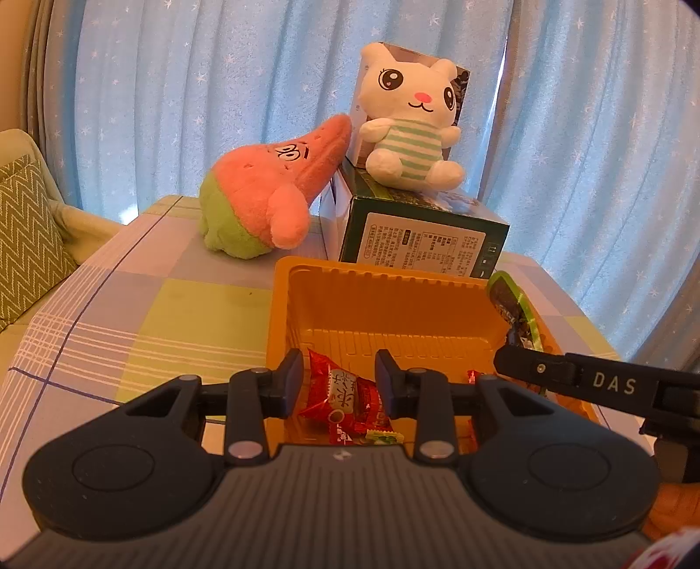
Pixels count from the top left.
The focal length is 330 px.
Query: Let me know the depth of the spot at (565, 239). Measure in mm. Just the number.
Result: 666
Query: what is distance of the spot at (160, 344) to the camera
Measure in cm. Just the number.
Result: 26.3
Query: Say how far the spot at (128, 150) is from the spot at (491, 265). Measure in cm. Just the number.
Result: 97.6
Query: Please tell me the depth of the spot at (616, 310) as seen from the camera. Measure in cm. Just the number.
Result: 69.7
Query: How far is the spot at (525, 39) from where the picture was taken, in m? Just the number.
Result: 0.426
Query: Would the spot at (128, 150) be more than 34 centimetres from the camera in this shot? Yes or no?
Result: Yes
